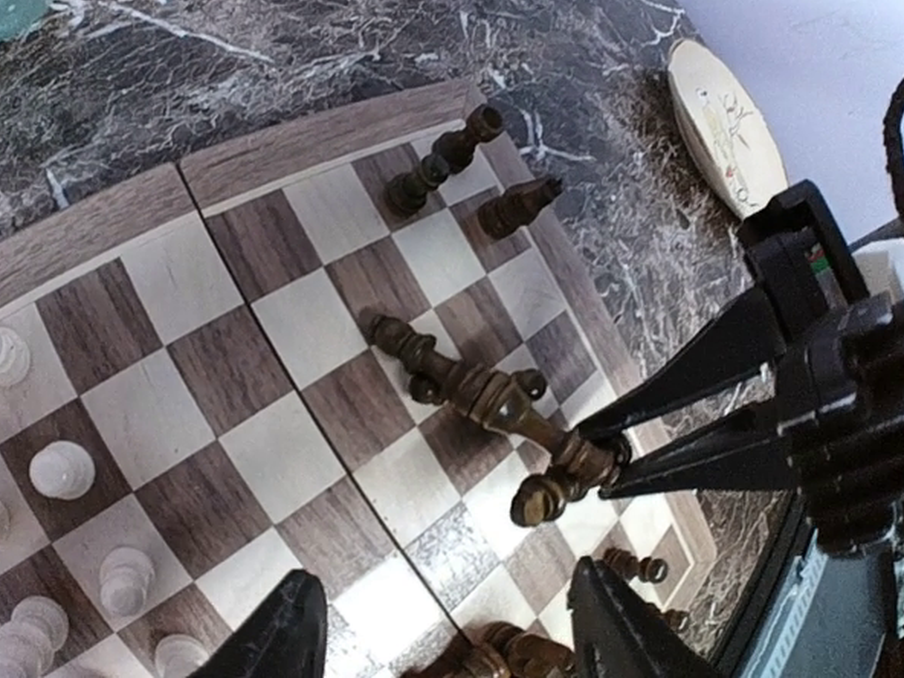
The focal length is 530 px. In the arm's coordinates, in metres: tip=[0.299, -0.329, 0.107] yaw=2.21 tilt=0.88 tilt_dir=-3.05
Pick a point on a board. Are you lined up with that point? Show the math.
Board: at (191, 304)
Going straight down, the gripper lands at: (333, 548)
Error right in the image ~ -0.047 m
Error up in the image ~ 0.071 m
Image right, in the arm's axes = (cos(yaw), sin(yaw)) = (cos(2.21), sin(2.21)) = (-0.597, 0.803)
Image up, in the arm's axes = (-sin(yaw), cos(yaw)) = (-0.803, -0.597)
Move = error right * image right + error up * image up = -0.047 * (-0.597, 0.803) + 0.071 * (-0.803, -0.597) = (-0.029, -0.080) m
New position = tip + move = (0.299, -0.329) + (-0.029, -0.080) = (0.270, -0.409) m
Length of the move = sqrt((-0.029)**2 + (-0.080)**2) = 0.085 m
Lined up (within 0.02 m)? 0.085 >= 0.02, so no
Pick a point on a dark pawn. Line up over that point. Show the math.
Dark pawn: at (523, 200)
Going straight down, the gripper lands at: (333, 548)
Error right in the image ~ 0.058 m
Error up in the image ~ 0.119 m
Image right, in the arm's axes = (cos(yaw), sin(yaw)) = (cos(2.21), sin(2.21)) = (-0.597, 0.803)
Image up, in the arm's axes = (-sin(yaw), cos(yaw)) = (-0.803, -0.597)
Move = error right * image right + error up * image up = 0.058 * (-0.597, 0.803) + 0.119 * (-0.803, -0.597) = (-0.130, -0.024) m
New position = tip + move = (0.299, -0.329) + (-0.130, -0.024) = (0.169, -0.353) m
Length of the move = sqrt((-0.130)**2 + (-0.024)**2) = 0.132 m
Lined up to begin with (within 0.02 m)? 0.132 >= 0.02, so no
